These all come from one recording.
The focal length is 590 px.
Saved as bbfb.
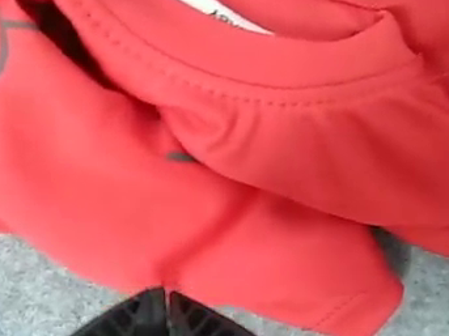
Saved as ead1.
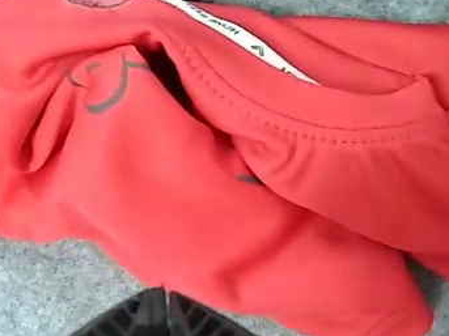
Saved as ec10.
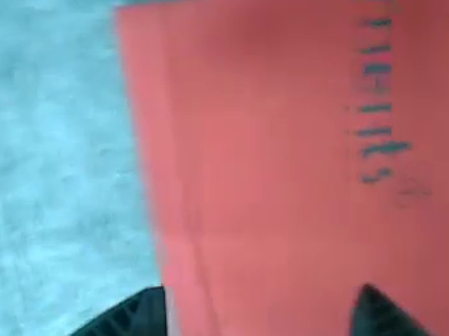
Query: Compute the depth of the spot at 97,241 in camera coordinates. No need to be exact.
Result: Approx. 209 mm
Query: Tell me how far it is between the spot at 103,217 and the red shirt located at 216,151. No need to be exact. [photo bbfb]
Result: Approx. 36 mm
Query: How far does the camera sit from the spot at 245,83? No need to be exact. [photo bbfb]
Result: Approx. 151 mm
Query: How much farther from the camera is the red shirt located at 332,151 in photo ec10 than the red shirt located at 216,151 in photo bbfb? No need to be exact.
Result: 28 mm
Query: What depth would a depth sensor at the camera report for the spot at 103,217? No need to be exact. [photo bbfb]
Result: Approx. 158 mm
